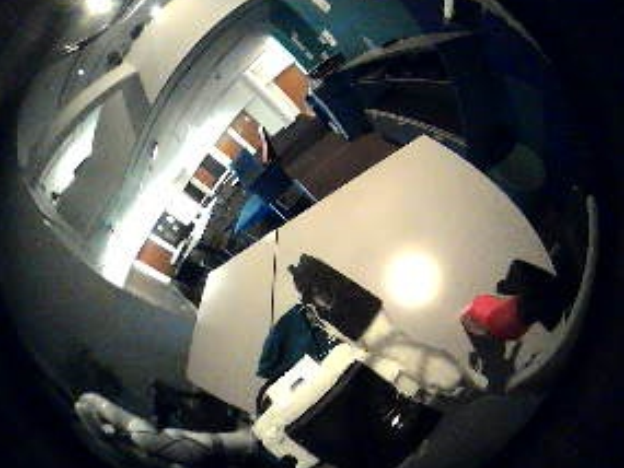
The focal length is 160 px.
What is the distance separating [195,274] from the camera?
89.87 inches

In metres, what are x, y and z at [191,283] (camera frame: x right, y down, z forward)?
(-1.944, 0.837, 2.238)

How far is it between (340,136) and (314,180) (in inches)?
46.57

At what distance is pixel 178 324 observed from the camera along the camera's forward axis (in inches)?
58.55

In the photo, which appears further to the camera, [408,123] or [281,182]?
[281,182]

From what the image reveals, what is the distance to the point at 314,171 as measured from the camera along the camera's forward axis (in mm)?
2841

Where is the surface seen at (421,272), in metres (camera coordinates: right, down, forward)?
(0.267, 0.094, 0.361)

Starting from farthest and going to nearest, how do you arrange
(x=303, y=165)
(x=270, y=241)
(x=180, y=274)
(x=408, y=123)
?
1. (x=303, y=165)
2. (x=180, y=274)
3. (x=408, y=123)
4. (x=270, y=241)

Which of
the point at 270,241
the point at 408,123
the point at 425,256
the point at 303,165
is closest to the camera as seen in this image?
the point at 425,256

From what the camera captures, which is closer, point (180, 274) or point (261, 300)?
point (261, 300)

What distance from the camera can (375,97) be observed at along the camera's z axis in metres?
1.689

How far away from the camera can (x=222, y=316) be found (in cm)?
77.8

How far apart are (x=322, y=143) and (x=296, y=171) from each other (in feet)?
2.856

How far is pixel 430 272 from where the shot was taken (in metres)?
0.347

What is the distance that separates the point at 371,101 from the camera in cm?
174.7

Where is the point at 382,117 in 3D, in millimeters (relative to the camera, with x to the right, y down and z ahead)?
(805, -1275, 1509)

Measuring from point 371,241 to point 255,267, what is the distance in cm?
59.0

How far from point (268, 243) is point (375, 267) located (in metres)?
0.582

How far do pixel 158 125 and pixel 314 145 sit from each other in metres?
3.638

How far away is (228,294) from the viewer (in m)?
0.852

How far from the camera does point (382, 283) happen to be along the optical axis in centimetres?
41.3

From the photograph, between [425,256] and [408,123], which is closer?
[425,256]

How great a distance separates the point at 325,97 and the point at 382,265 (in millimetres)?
2482
